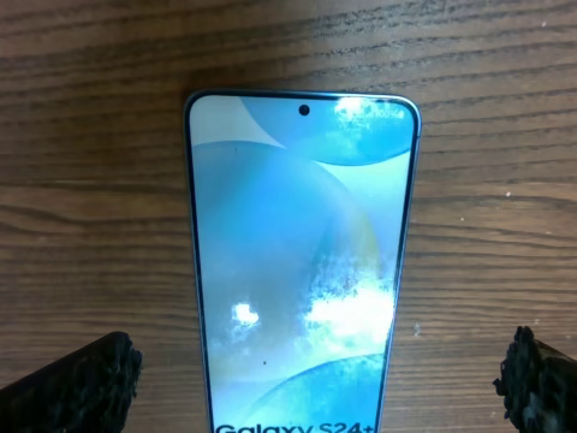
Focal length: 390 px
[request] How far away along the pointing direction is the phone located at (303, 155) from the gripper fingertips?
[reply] 5.3 cm
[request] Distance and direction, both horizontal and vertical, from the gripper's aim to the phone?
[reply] 0.7 cm left; 3.4 cm up
